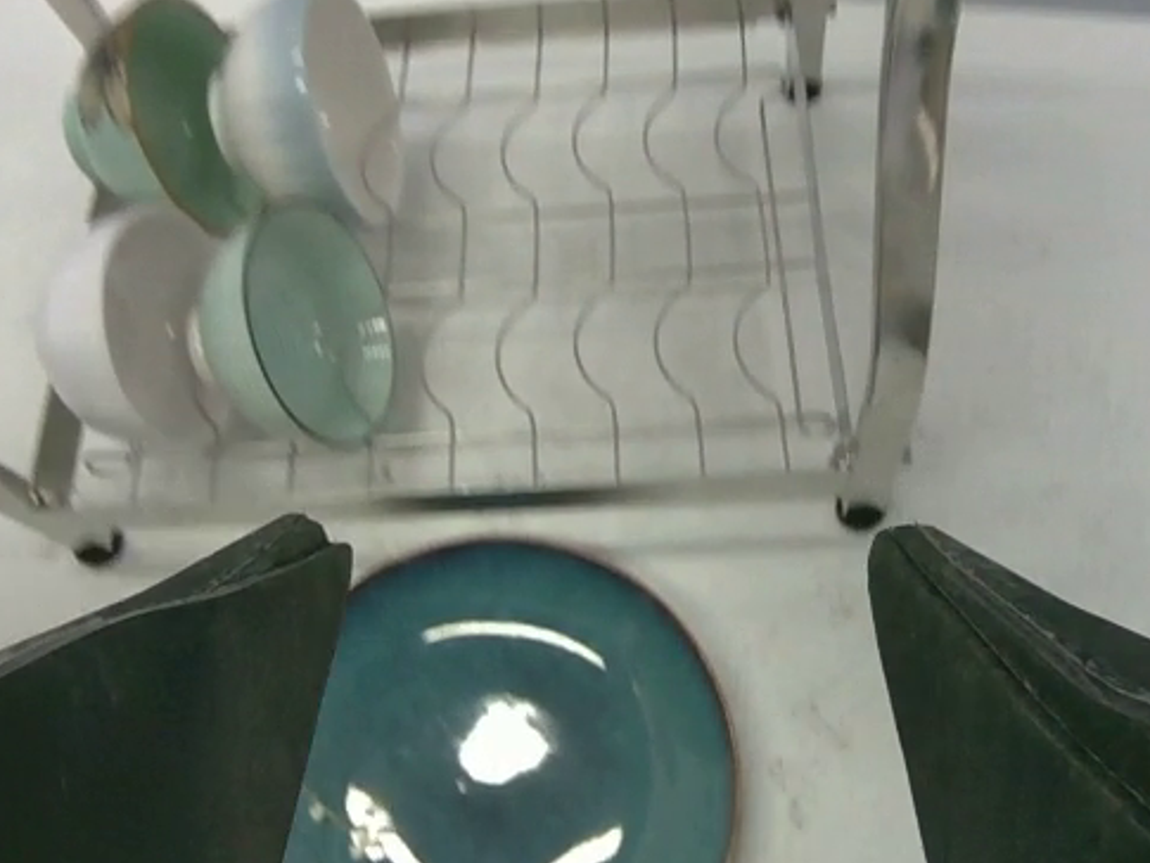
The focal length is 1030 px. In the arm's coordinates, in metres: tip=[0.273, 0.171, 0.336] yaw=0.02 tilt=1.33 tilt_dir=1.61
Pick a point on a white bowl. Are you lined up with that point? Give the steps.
White bowl: at (307, 103)
Going straight down, the gripper lands at: (684, 780)
Offset right in the image ≈ -0.155 m
Offset up in the image ≈ 0.272 m
Image right, in the arm's axes = (cos(yaw), sin(yaw)) = (cos(0.02), sin(0.02)) = (1.000, 0.020)
Image up, in the arm's axes = (-sin(yaw), cos(yaw)) = (-0.020, 1.000)
Move = offset right · image right + offset up · image up = -0.155 · (1.000, 0.020) + 0.272 · (-0.020, 1.000) = (-0.160, 0.269) m
New position = tip + move = (0.273, 0.171) + (-0.160, 0.269) = (0.113, 0.440) m
Distance to move = √((-0.160)² + 0.269²) = 0.313 m
Lined up (within 0.02 m)? 0.313 ≥ 0.02, so no
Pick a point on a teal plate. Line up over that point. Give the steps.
Teal plate: at (515, 816)
Going straight down, the gripper lands at: (684, 780)
Offset right in the image ≈ -0.073 m
Offset up in the image ≈ -0.013 m
Image right, in the arm's axes = (cos(yaw), sin(yaw)) = (cos(0.02), sin(0.02)) = (1.000, 0.020)
Image up, in the arm's axes = (-sin(yaw), cos(yaw)) = (-0.020, 1.000)
Move = offset right · image right + offset up · image up = -0.073 · (1.000, 0.020) + (-0.013) · (-0.020, 1.000) = (-0.073, -0.014) m
New position = tip + move = (0.273, 0.171) + (-0.073, -0.014) = (0.200, 0.157) m
Distance to move = √((-0.073)² + (-0.014)²) = 0.074 m
Lined up before the move (within 0.02 m)? 0.074 ≥ 0.02, so no
